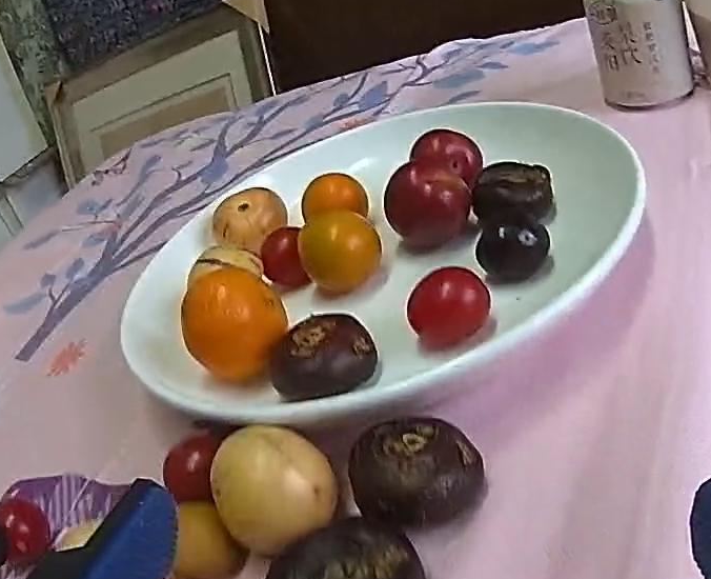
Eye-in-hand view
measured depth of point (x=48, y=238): 603 mm.
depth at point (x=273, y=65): 1264 mm.
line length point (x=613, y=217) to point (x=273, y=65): 1133 mm.
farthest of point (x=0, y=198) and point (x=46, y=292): Point (x=0, y=198).
